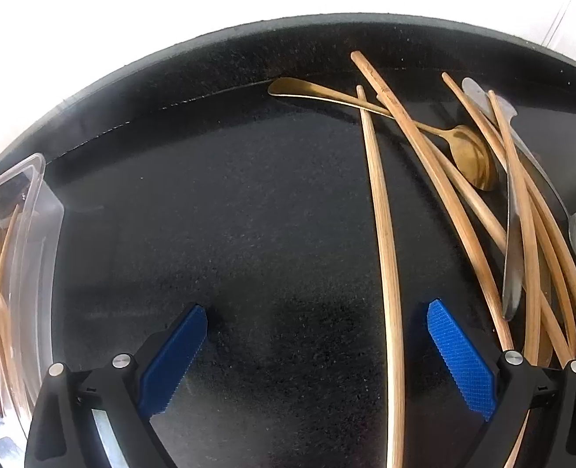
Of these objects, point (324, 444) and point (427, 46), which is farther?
point (427, 46)

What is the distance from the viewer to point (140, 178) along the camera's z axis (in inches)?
6.04

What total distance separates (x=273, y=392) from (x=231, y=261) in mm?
65

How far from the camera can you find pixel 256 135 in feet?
0.494

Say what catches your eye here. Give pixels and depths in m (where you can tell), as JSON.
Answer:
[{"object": "silver knife", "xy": [513, 268]}, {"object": "clear plastic bin", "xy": [10, 276]}, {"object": "black table", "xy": [225, 206], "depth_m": 0.139}, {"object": "gold spoon", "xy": [473, 156], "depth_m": 0.120}]

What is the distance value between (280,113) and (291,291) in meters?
0.104

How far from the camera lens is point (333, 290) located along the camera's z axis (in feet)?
0.392

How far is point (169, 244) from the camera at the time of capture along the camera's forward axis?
0.136 m

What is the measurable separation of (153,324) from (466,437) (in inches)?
6.86

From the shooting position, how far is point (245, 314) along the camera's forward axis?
0.396ft

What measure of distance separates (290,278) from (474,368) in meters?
0.087

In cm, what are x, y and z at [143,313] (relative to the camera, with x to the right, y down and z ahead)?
(-7.8, 4.2, 12.6)

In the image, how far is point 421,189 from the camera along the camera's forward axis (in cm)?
12.9

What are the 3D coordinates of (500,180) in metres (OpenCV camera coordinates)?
(0.123, -0.031, 0.121)

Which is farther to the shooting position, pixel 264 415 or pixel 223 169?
pixel 223 169

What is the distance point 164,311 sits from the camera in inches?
4.93

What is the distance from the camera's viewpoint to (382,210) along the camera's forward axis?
0.124 m
